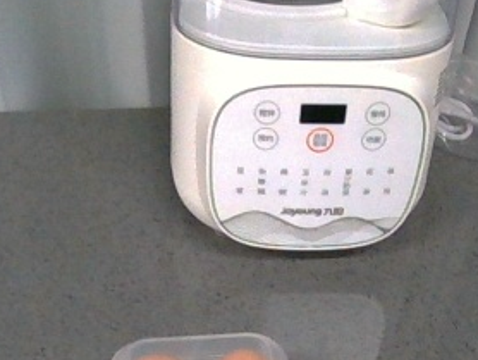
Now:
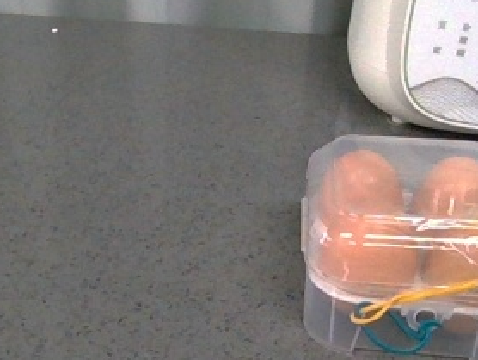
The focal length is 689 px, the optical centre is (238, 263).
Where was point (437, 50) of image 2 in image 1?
[240, 191]
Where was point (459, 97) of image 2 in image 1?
[267, 225]
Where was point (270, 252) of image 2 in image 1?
out of view
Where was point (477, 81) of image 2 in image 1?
[280, 212]
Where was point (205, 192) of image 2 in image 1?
out of view
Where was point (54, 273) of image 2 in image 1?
out of view
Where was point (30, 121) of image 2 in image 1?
out of view
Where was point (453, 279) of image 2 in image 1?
out of view
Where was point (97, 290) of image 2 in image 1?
out of view
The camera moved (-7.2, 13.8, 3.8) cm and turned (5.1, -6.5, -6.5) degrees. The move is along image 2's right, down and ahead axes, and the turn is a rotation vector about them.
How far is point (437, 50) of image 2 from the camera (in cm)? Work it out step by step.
Same point in image 1: (240, 191)
Lens distortion: small
Without the rotation = (240, 191) rotated by (-5.1, 6.5, 6.5) degrees = (323, 257)
Parallax in y = 257 - 50 = 207 px
Pixels from centre = 257 - 263 = -6 px
Depth = (focal length * move down - pixels from centre * move ahead) / parallax = (689 * 13.8 - (-6) * 3.8) / 207 = (9508.2 - (-22.8)) / 207 = 9531 / 207 = 46.0 cm
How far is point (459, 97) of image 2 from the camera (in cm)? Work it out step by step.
Same point in image 1: (267, 225)
Lens distortion: small
Without the rotation = (267, 225) rotated by (-5.1, 6.5, 6.5) degrees = (347, 294)
Parallax in y = 294 - 97 = 197 px
Pixels from centre = 294 - 263 = 31 px
Depth = (focal length * move down - pixels from centre * move ahead) / parallax = (689 * 13.8 - 31 * 3.8) / 197 = (9508.2 - 117.8) / 197 = 9390.4 / 197 = 47.7 cm
